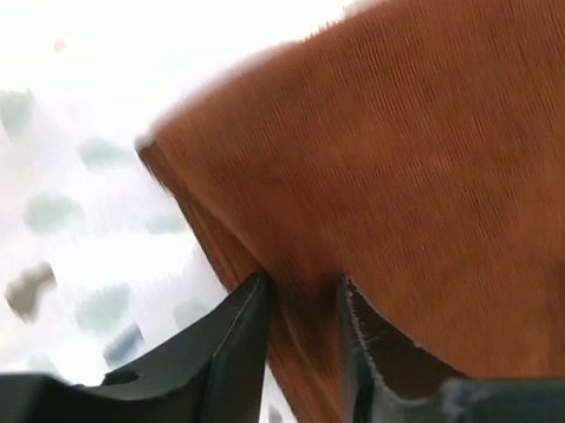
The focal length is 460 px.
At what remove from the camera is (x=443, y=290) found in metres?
0.152

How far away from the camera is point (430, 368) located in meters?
0.075

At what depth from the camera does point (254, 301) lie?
0.391ft

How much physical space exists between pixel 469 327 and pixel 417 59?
0.093 metres

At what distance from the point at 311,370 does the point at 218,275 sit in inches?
1.79

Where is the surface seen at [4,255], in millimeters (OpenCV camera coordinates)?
(-85, 14, 149)

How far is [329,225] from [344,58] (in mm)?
51

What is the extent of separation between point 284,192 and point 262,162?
11mm

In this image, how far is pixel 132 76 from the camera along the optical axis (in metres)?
0.136

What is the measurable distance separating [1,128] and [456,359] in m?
0.162

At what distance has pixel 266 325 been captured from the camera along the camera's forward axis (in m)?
0.136

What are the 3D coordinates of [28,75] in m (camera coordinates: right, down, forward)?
(-0.071, -0.038, 0.135)

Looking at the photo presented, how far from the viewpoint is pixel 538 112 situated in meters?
0.140

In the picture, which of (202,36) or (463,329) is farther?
(463,329)

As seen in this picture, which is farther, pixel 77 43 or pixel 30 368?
pixel 30 368

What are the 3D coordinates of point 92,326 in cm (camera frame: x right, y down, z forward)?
(-6.2, 3.8, 15.7)

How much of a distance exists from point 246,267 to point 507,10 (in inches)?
4.46

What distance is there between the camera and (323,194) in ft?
0.469

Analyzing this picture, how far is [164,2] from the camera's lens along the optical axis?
13.1 cm

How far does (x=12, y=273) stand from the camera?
15.1 centimetres
